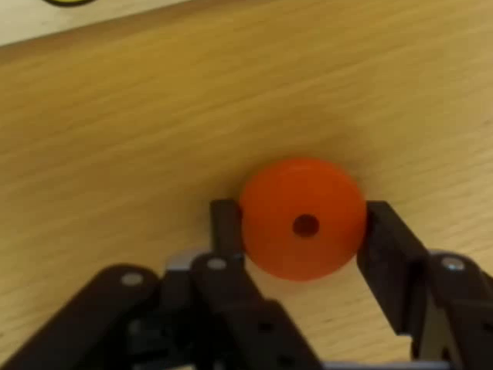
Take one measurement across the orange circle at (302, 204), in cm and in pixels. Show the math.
True size ≈ 3.6 cm
Opposite edges: (298, 156), (309, 280)
Size in pixels = sqrt((309 - 298)^2 + (280 - 156)^2) = 124 px
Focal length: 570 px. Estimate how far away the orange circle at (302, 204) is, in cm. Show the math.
Distance from the camera = focal length * true size / size in pixels = 570 * 3.6 / 124 = 16.5 cm
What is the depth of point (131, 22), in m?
0.16
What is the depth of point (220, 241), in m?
0.14
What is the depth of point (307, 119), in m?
0.17
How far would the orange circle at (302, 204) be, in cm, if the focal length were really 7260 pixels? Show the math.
Distance from the camera = focal length * true size / size in pixels = 7260 * 3.6 / 124 = 210.8 cm
